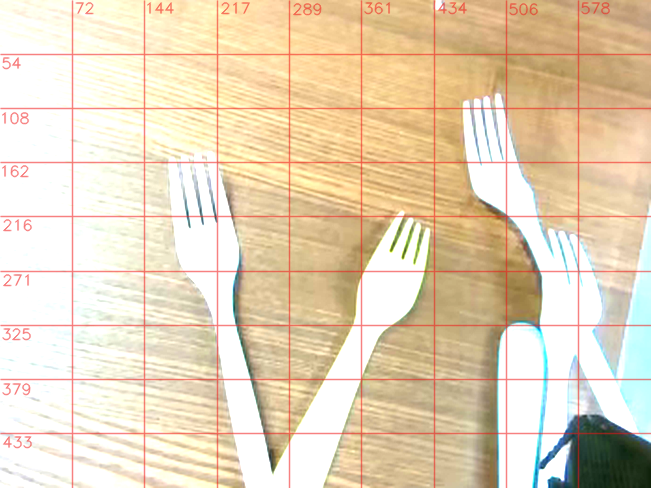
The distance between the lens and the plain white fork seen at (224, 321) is 260 millimeters.
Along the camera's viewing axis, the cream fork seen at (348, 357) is 274 millimeters out.
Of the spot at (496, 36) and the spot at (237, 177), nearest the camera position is the spot at (237, 177).
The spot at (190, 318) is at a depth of 268 millimeters.
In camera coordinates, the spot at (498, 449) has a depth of 283 millimeters.
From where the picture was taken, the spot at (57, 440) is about 247 millimeters away.
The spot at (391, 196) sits 299 millimeters from the camera.
